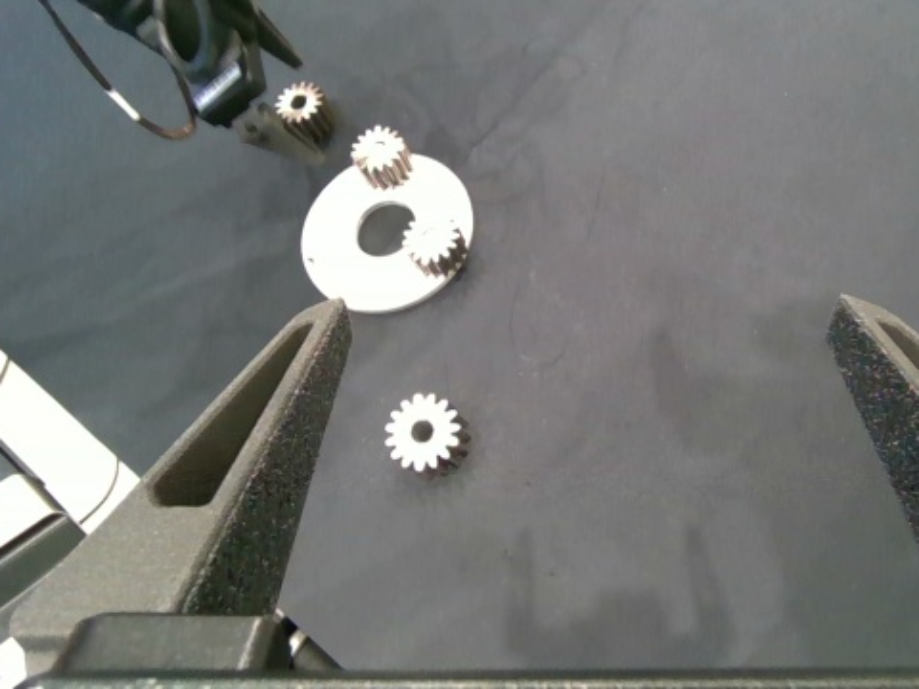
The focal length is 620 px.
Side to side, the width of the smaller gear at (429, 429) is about 5.1 cm.
